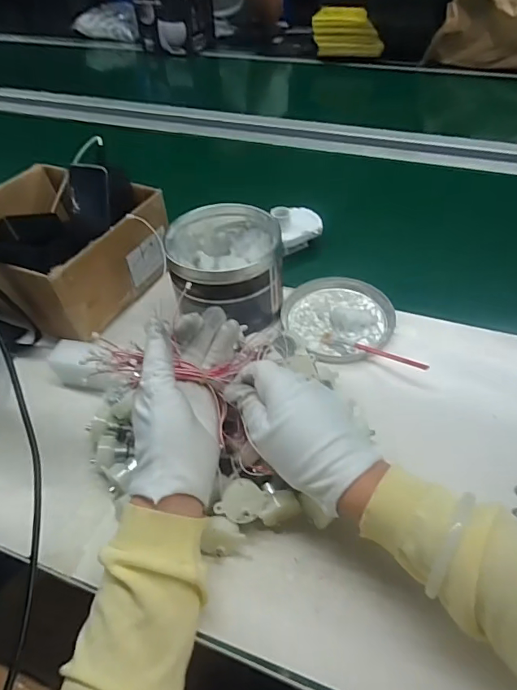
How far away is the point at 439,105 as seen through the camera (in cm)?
113.2

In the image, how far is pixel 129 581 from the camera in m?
0.293

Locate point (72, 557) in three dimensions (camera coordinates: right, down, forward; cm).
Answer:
(-15.2, 17.4, 37.5)

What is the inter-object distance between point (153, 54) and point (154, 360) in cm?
130.1

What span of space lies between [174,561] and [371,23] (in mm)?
1251

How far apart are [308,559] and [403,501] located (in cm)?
10.8

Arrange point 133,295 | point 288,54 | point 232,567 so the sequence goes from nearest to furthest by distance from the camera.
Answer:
point 232,567 < point 133,295 < point 288,54

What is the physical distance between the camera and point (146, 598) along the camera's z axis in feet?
0.960

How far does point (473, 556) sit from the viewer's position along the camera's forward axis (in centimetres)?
26.3

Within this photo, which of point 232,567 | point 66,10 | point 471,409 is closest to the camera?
point 232,567

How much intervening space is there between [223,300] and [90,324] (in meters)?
0.154

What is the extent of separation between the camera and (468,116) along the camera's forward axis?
1.126m

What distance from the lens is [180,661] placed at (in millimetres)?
298

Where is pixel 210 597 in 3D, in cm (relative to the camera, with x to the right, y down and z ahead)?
(-3.6, 19.1, 34.1)

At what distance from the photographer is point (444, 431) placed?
1.476ft

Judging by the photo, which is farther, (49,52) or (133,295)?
(49,52)

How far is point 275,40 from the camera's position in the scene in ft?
4.260

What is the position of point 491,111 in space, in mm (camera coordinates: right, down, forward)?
(571, -569, 1105)

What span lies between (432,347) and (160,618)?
36.1 centimetres

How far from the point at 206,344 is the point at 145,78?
1.307 m

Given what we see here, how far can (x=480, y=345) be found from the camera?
0.470m

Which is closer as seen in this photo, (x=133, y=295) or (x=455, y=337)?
(x=455, y=337)
